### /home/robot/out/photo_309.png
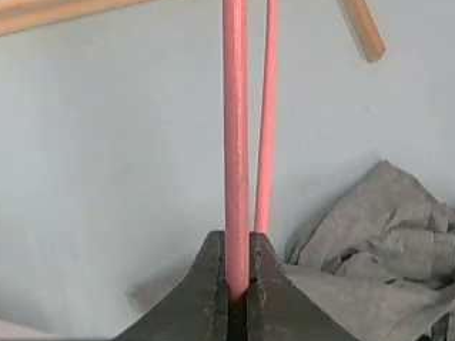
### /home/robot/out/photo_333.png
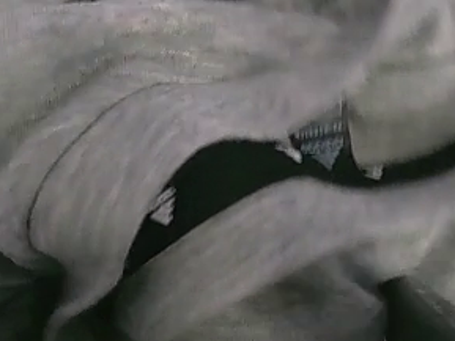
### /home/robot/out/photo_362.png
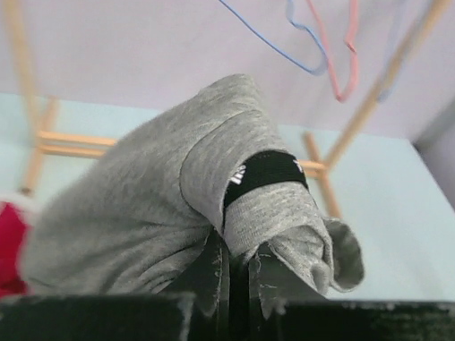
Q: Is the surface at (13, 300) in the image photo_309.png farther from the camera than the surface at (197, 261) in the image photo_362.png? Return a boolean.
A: true
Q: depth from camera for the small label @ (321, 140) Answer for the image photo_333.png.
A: about 13.7 centimetres
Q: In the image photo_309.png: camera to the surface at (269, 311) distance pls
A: about 9.0 centimetres
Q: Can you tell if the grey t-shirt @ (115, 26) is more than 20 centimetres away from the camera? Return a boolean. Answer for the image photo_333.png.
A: false
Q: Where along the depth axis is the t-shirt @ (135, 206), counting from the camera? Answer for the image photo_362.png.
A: about 13.9 centimetres
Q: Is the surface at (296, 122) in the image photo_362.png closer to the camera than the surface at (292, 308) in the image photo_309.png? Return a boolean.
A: false
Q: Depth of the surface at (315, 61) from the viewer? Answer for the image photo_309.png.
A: about 57.4 centimetres
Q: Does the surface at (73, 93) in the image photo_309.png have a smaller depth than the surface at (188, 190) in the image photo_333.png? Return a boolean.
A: false
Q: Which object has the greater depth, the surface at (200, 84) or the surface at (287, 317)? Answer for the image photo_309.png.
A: the surface at (200, 84)
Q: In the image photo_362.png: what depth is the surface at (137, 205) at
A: about 13.9 centimetres
